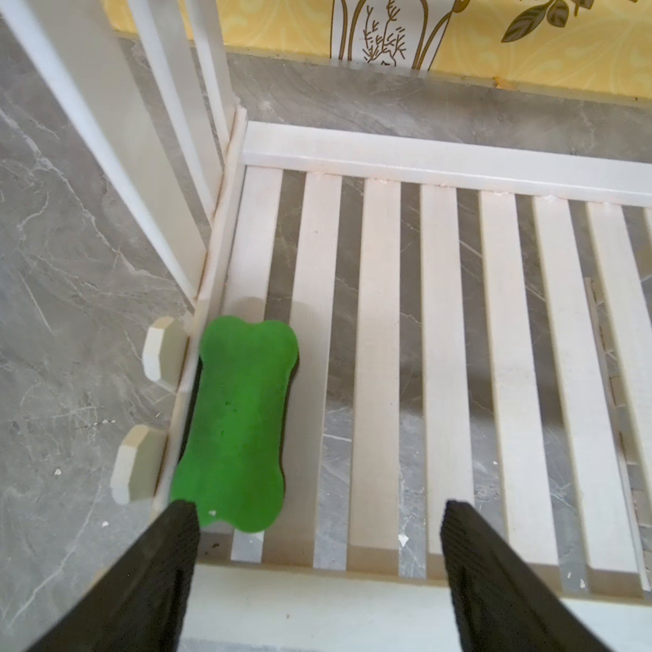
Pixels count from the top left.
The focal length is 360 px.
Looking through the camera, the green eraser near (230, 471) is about 12.7 centimetres away.
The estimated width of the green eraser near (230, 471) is 3.3 centimetres.
